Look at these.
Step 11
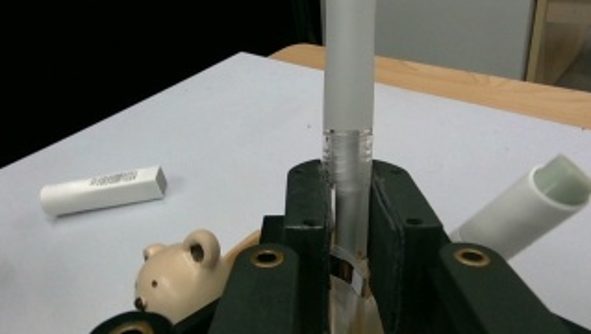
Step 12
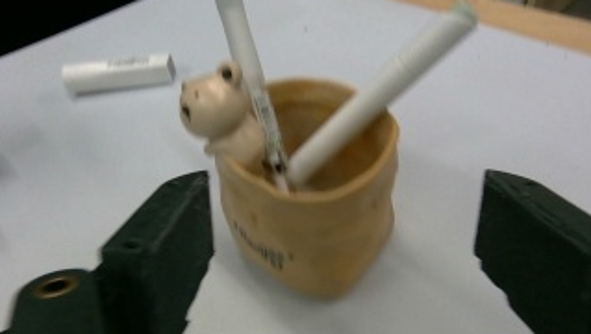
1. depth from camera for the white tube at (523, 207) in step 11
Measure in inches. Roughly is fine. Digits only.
3
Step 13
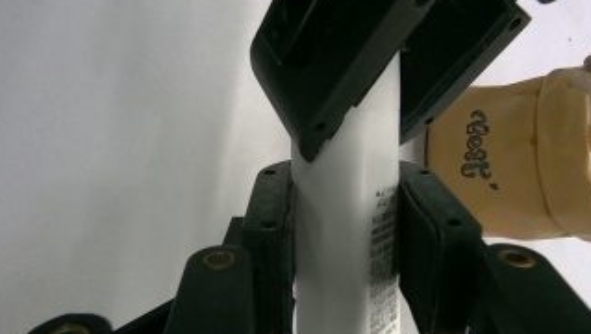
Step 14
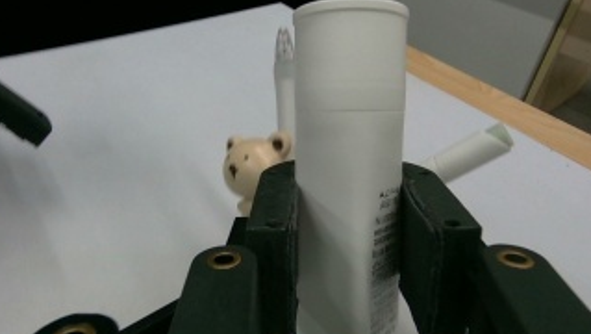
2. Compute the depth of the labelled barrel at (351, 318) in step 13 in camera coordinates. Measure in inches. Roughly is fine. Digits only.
3
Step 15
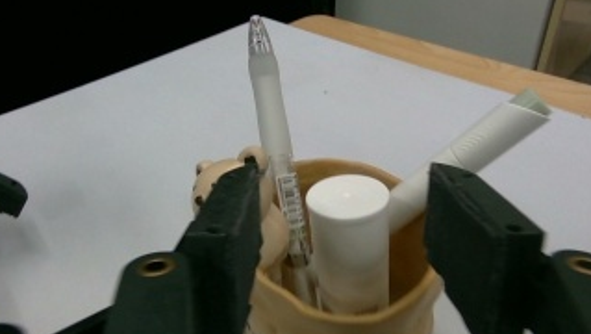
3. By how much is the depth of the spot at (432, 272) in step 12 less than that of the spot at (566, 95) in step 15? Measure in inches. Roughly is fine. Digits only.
7
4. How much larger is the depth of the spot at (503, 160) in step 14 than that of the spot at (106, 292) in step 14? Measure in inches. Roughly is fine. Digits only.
4
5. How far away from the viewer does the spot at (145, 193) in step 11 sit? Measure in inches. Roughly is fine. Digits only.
12
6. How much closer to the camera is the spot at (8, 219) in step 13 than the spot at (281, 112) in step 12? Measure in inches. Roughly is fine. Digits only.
3
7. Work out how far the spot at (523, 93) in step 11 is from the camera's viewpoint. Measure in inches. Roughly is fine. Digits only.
15
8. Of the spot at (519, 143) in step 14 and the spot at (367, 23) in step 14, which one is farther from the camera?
spot at (519, 143) in step 14
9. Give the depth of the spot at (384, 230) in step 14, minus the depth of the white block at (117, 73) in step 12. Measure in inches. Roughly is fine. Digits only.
-10
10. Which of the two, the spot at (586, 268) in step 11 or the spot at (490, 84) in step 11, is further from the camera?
spot at (490, 84) in step 11
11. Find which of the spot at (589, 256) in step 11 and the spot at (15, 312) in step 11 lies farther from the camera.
spot at (15, 312) in step 11
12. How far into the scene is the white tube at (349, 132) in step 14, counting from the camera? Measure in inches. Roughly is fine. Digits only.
3
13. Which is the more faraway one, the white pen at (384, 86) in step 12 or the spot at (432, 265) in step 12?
spot at (432, 265) in step 12
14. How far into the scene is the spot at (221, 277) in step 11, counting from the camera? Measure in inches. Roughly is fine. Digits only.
4
